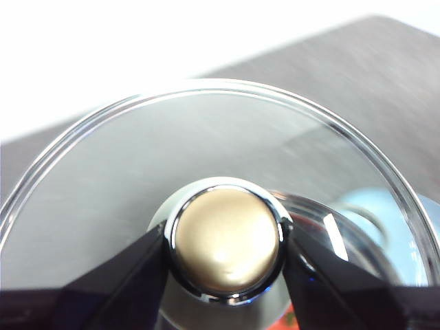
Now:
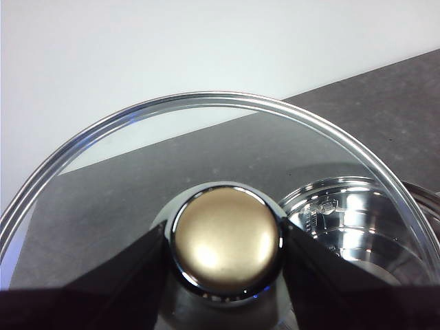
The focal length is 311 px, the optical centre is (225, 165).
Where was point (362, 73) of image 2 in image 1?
[256, 59]
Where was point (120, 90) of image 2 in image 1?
out of view
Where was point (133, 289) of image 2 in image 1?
on the gripper
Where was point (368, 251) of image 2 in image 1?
hidden
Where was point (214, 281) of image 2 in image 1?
moved
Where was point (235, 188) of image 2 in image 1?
moved
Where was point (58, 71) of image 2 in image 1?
out of view
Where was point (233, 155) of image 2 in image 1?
[116, 158]
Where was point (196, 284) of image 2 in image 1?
moved
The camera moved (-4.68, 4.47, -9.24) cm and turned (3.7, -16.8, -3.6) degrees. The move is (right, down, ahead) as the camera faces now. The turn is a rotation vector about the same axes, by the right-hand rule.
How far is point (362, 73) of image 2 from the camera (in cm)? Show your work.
In image 1: (256, 59)
Lens distortion: small
Corrected for the turn = (256, 59) rotated by (-3.7, 16.8, 3.6) degrees = (359, 79)
Disparity in y = 79 - 73 = 6 px, too small to triangulate
Depth ≈ 91.2 cm
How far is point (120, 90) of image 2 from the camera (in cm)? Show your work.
In image 1: out of view, so can't triangulate
Depth ≈ 73.9 cm
